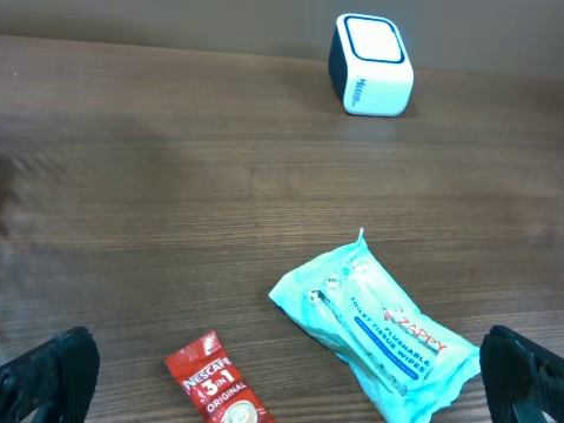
the surface at (52,64) depth beyond the teal wipes pack located at (380,335) (cm): 24
point-to-point distance the surface at (52,64)–the teal wipes pack located at (380,335) (cm): 50
the surface at (428,223) depth (cm): 36
depth order the surface at (270,106) vs the surface at (414,323) - farther: surface at (270,106)
the surface at (360,279) camera distance (cm): 26
the surface at (316,127) distance to camera (cm): 46
the surface at (146,86) camera range (cm): 47
